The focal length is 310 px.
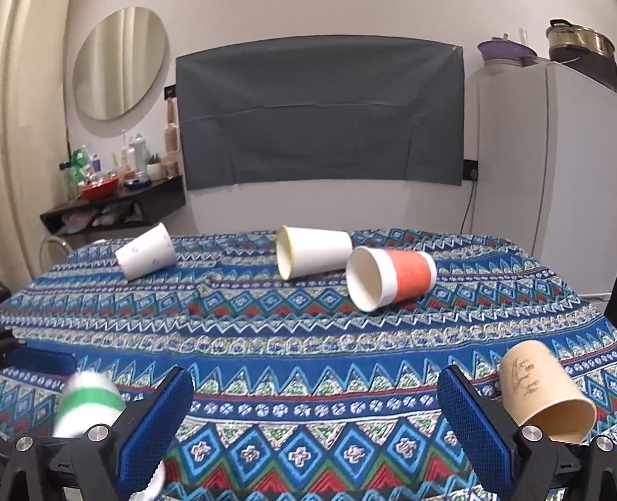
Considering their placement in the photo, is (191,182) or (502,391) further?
(191,182)

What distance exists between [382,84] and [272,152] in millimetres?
503

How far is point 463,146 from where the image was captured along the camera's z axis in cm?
106.5

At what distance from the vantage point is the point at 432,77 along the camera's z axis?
3.197ft

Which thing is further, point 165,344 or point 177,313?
point 177,313

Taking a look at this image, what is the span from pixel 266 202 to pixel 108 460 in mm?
1196

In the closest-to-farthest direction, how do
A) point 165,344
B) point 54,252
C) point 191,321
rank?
1. point 165,344
2. point 191,321
3. point 54,252

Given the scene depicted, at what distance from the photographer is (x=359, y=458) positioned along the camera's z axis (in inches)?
6.43

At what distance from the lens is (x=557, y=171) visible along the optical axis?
591mm

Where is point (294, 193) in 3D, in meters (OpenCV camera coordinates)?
(-0.053, -0.225, 1.194)

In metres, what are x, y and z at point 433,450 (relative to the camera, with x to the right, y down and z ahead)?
(0.086, 0.133, 0.161)

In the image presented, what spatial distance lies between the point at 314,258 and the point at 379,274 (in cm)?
10.9

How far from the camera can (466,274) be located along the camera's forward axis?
1.330 ft

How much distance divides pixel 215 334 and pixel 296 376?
10.4cm

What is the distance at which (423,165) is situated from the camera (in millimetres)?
1109

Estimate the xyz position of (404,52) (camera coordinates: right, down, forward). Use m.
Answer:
(0.360, -0.774, 0.952)

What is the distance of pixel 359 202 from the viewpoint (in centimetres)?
118.7

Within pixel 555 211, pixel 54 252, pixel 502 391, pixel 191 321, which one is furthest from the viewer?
pixel 54 252

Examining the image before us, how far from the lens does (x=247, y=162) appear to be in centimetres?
115.9

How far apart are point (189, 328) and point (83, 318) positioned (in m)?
0.175

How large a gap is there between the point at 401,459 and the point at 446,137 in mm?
1177

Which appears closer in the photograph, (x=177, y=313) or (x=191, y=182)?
(x=177, y=313)

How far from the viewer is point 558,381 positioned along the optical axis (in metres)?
0.133
